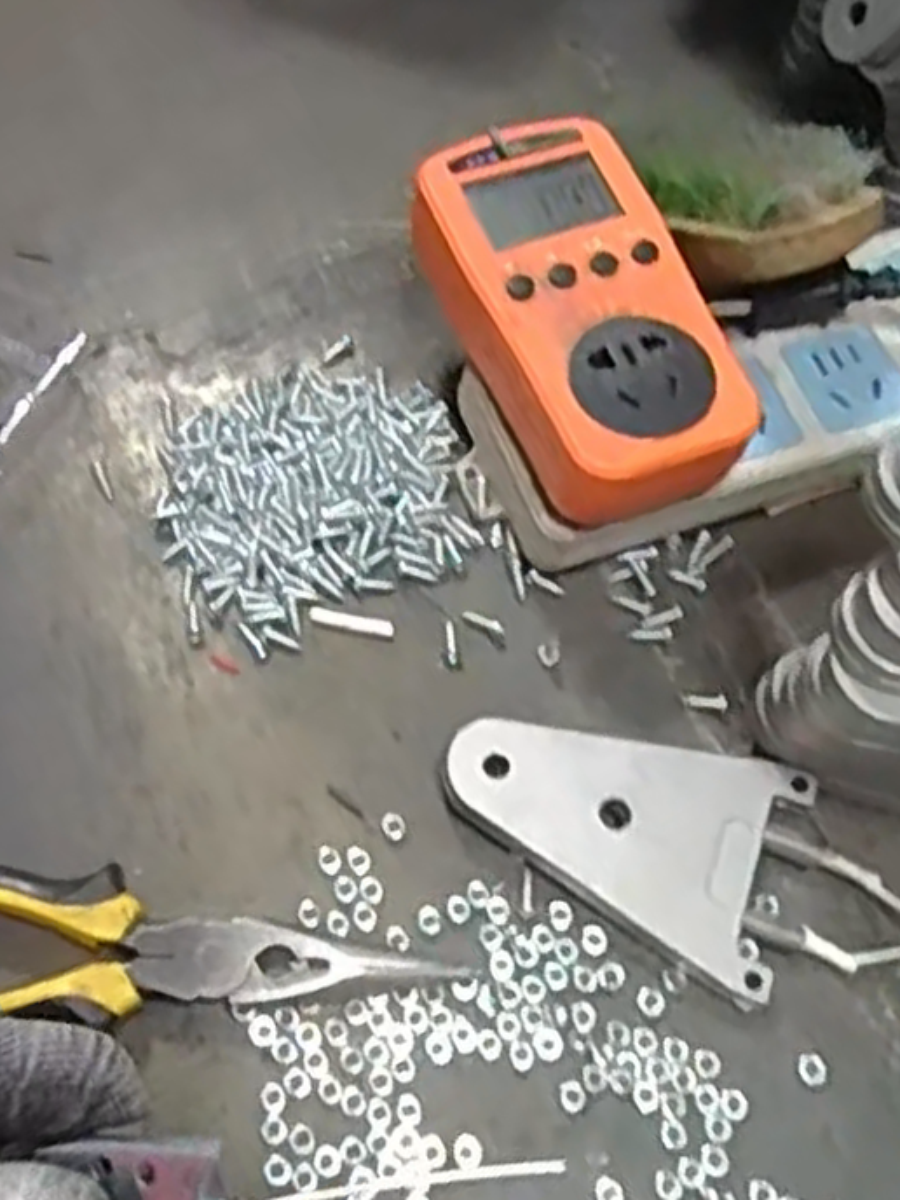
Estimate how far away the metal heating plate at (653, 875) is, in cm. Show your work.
Edge pixels: (465, 725), (813, 803)
Real span ≈ 10.5 cm
Span in pixels = √((813 − 465)² + (803 − 725)²) = 357 px
Focal length ≈ 1190 px
Distance = focal length × real span ÷ span in pixels = 1190 × 10.5 ÷ 357 = 35.0 cm
